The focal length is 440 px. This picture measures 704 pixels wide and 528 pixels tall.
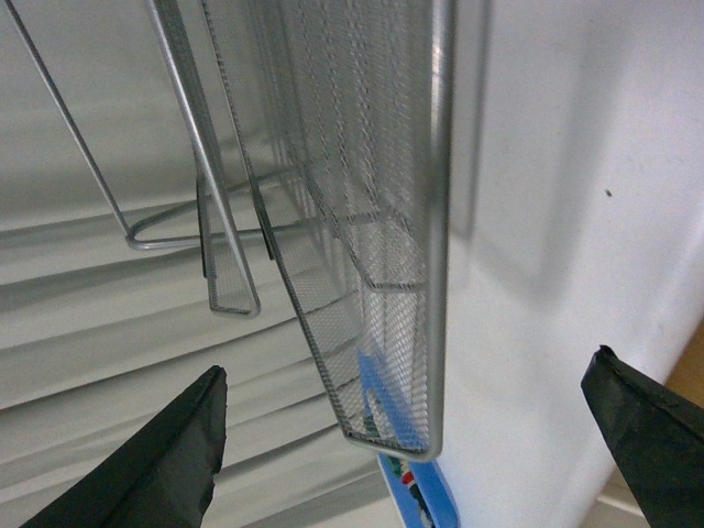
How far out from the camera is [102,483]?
65 millimetres

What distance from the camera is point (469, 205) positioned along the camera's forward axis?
29.5cm

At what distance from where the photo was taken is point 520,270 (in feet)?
0.851

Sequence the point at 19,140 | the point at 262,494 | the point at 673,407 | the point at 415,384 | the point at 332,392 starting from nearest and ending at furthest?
the point at 673,407
the point at 415,384
the point at 332,392
the point at 19,140
the point at 262,494

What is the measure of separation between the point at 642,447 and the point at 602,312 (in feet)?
0.456

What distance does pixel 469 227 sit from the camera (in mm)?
303

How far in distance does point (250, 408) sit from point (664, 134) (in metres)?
0.757

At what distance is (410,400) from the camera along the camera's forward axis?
202mm

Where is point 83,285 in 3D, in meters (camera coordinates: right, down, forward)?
(-0.341, 0.020, 0.549)

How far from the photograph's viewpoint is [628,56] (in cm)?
15.8

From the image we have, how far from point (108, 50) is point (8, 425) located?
545 mm

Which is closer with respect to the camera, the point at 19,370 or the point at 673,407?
the point at 673,407

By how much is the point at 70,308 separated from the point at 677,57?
634mm

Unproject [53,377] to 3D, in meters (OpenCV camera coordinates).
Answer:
(-0.418, 0.151, 0.606)

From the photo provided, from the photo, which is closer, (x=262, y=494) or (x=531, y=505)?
(x=531, y=505)

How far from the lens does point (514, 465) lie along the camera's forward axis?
1.115 ft

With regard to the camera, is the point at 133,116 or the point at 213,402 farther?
the point at 133,116

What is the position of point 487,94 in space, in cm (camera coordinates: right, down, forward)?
(7.5, -9.7, 24.2)

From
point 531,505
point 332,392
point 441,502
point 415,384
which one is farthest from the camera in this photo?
point 441,502

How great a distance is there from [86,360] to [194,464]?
63.9 cm

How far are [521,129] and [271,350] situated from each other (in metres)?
0.582

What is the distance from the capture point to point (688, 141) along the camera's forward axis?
0.147m

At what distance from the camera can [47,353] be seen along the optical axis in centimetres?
58.8
